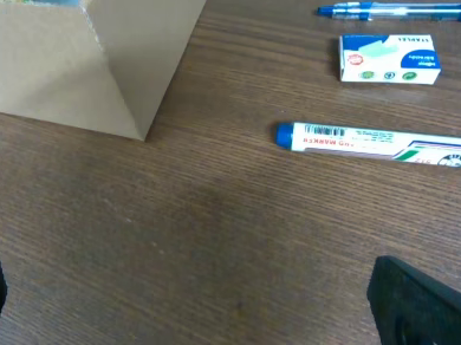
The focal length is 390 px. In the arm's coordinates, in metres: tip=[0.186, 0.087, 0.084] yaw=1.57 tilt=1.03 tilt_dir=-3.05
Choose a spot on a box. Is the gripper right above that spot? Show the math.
Box: pixel (395, 59)
Spot straight below the gripper: (220, 324)
Error right in the image ≈ 0.110 m
Error up in the image ≈ 0.136 m
Image right, in the arm's axes = (cos(yaw), sin(yaw)) = (cos(1.57), sin(1.57)) = (0.001, 1.000)
Image up, in the arm's axes = (-sin(yaw), cos(yaw)) = (-1.000, 0.001)
Move = error right × image right + error up × image up = 0.110 × (0.001, 1.000) + 0.136 × (-1.000, 0.001) = (-0.136, 0.110) m
New position = tip + move = (0.186, 0.087) + (-0.136, 0.110) = (0.050, 0.197) m
Length of the move = √((-0.136)² + 0.110²) = 0.175 m
Lined up (within 0.02 m)? 0.175 ≥ 0.02, so no
